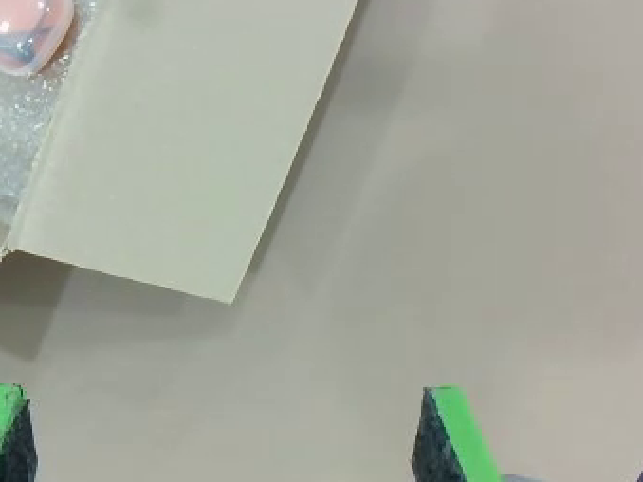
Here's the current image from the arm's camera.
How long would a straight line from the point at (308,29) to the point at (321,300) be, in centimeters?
Best guess: 16.3 centimeters.

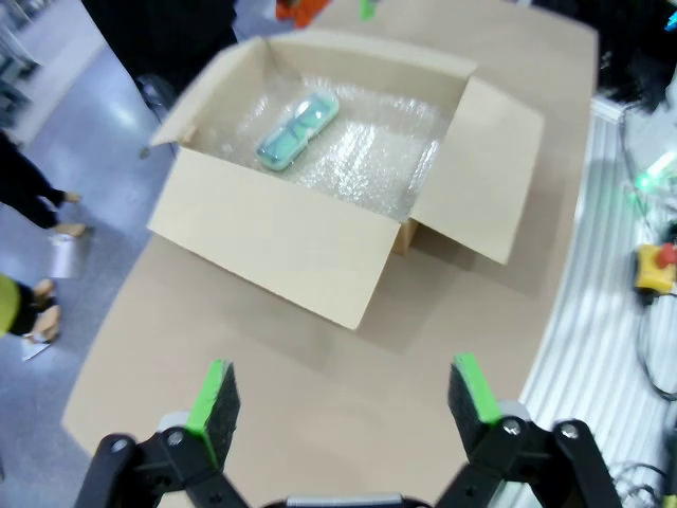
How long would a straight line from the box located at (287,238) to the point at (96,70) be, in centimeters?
Best guess: 294.9 centimeters.

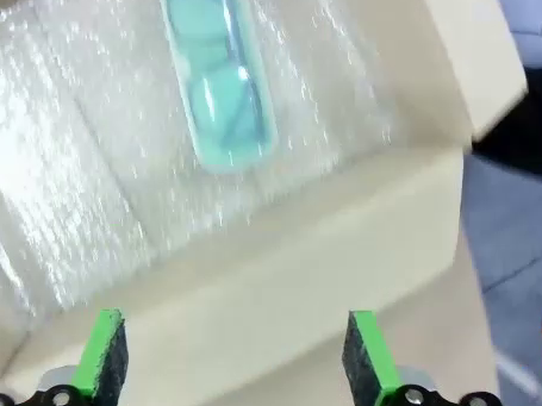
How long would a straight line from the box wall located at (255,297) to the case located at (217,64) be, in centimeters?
Best guess: 15.9 centimeters.

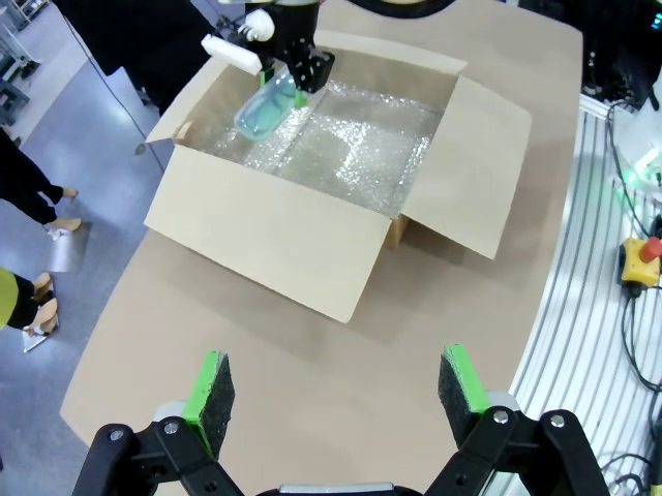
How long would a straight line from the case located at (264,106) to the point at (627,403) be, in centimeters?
Best guess: 78.4 centimeters.

